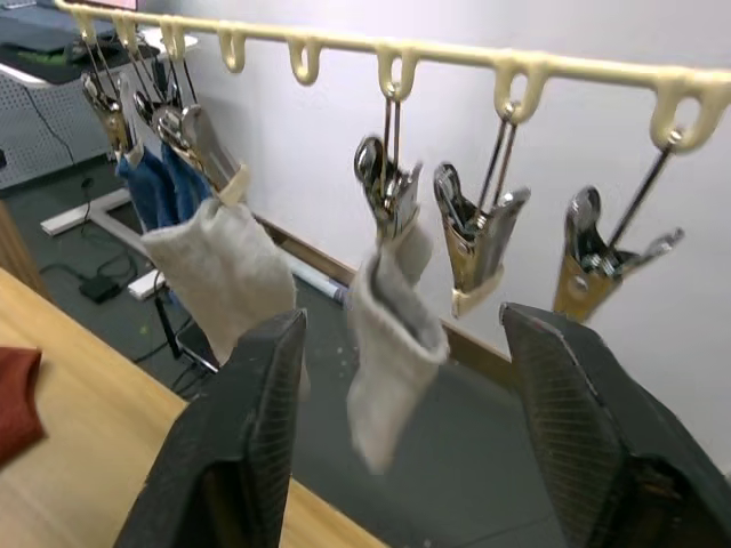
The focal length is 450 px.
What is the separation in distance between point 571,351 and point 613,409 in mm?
11

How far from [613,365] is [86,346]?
432 millimetres

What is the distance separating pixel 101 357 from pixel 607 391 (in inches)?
16.45

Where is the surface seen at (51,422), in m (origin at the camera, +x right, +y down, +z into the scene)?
(-0.242, 0.115, 0.336)

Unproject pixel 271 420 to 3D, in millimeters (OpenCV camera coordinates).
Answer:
(-15, 23, 68)

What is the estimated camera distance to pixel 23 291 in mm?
421

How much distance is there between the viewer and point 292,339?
3.39 inches

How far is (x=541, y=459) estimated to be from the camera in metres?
0.081

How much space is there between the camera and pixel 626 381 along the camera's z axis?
6.9cm

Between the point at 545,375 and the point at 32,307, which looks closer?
the point at 545,375

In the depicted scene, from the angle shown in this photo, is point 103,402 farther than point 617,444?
Yes

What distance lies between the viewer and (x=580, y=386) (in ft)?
0.226

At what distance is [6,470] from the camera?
307mm

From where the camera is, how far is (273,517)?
6.9cm

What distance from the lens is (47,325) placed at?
399mm

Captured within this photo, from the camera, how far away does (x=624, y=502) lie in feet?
0.203

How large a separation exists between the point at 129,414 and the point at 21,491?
78mm

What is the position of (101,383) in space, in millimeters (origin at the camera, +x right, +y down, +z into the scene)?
(-221, 92, 365)

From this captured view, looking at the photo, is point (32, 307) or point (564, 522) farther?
point (32, 307)
